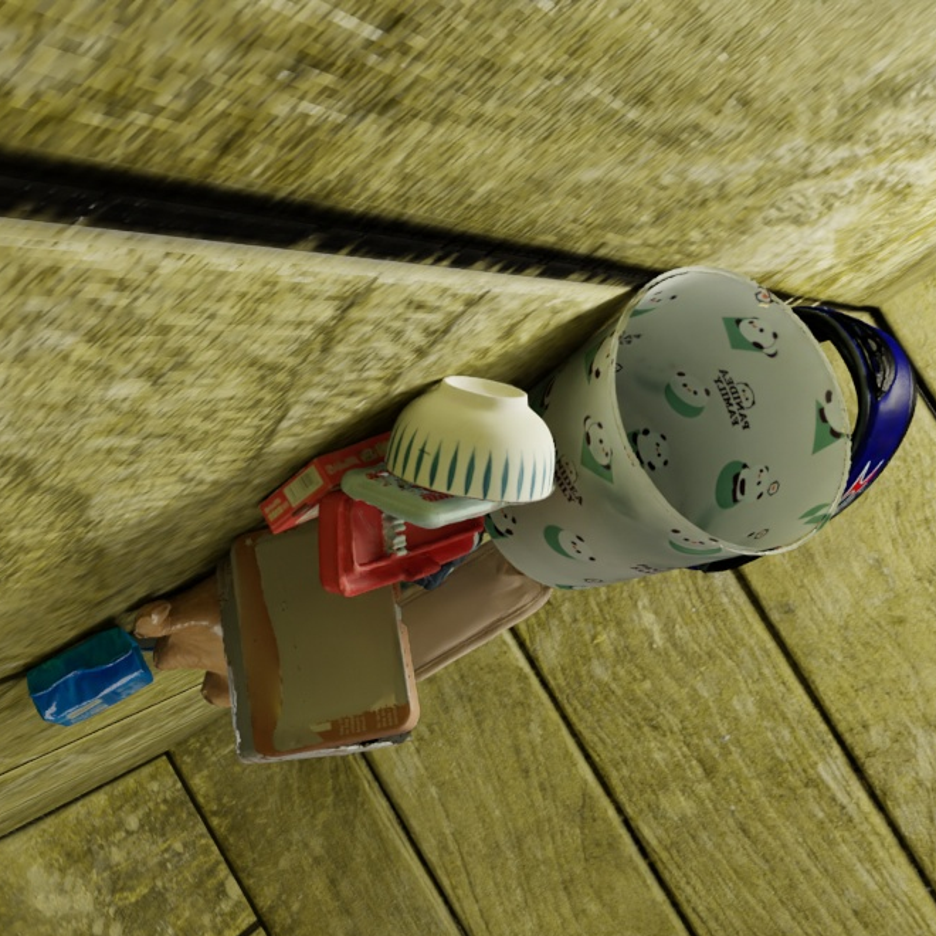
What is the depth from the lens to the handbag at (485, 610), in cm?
146.0
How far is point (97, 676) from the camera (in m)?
1.077
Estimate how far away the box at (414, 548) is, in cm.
94.1
